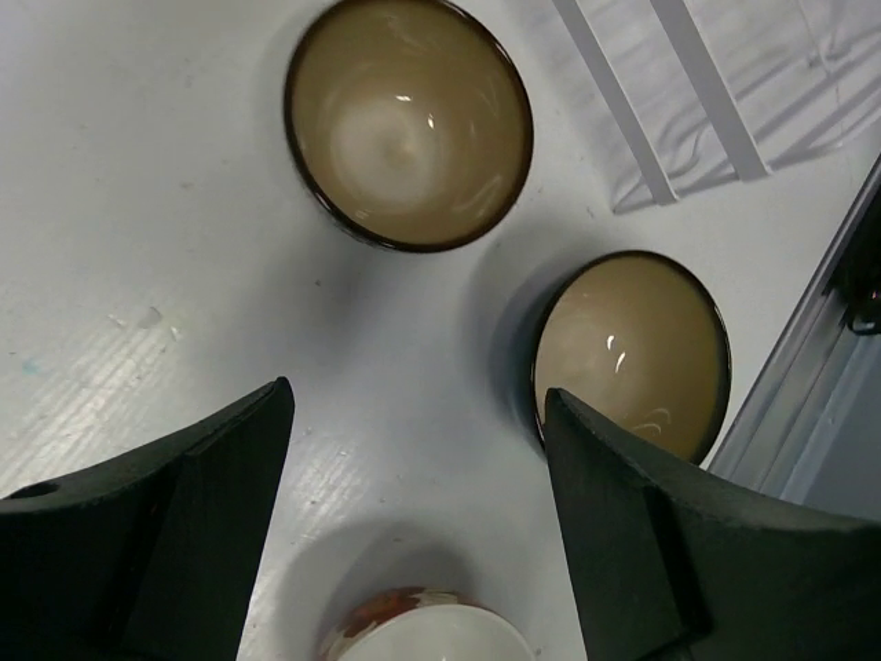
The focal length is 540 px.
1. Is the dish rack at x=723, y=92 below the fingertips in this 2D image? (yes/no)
no
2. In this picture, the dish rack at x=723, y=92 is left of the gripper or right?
right
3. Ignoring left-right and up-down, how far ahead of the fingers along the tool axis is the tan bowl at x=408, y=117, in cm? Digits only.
18
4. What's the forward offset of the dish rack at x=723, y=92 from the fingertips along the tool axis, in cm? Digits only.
15
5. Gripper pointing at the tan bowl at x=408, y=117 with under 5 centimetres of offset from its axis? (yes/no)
yes
